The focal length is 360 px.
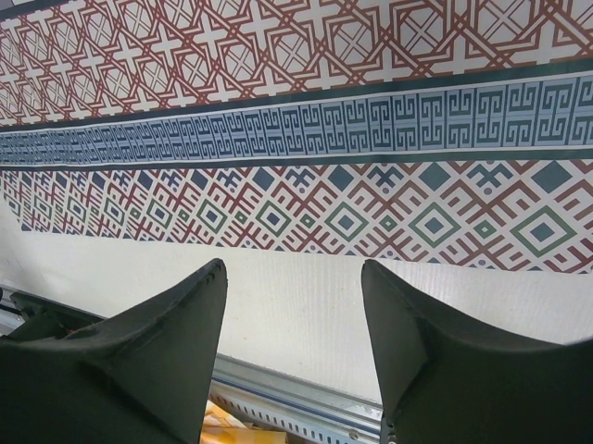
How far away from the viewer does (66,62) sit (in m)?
0.294

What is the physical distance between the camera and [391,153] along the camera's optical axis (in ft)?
0.755

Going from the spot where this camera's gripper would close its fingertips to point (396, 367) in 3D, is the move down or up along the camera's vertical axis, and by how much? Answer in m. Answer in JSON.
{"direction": "down", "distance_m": 0.022}

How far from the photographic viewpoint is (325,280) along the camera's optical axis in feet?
1.011

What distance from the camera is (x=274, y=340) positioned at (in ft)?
1.244

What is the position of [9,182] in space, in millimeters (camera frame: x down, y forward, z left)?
(-50, 422, 341)

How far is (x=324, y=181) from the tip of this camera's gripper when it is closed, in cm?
12.2

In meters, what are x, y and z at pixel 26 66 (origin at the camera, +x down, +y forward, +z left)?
(-0.140, 0.314, 0.239)

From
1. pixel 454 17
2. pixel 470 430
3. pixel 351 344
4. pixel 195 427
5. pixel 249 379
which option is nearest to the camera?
pixel 470 430

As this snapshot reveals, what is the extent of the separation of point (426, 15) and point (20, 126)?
387mm

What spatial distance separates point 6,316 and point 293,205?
2.207 ft

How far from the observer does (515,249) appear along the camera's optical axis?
0.229 metres

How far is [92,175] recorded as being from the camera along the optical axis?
353mm

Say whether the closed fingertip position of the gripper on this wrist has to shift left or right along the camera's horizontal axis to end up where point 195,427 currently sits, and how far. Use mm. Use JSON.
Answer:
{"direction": "left", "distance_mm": 28}

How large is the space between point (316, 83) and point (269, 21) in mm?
46

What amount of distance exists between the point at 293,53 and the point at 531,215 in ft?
0.574

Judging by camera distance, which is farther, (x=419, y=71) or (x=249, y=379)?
(x=249, y=379)

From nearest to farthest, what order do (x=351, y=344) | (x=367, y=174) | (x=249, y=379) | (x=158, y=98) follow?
(x=367, y=174)
(x=158, y=98)
(x=351, y=344)
(x=249, y=379)

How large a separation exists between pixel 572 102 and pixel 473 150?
0.050 metres

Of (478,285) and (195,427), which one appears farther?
(478,285)

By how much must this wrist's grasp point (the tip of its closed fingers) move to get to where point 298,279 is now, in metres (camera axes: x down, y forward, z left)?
(0.031, 0.170, -0.002)

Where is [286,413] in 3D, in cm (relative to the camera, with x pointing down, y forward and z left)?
(23.7, 44.9, 1.4)

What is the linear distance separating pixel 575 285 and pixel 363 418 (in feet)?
0.857

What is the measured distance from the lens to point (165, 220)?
1.147 ft

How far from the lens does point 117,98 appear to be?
0.959ft

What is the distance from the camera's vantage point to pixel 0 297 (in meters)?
0.618

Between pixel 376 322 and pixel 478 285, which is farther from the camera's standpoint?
pixel 478 285
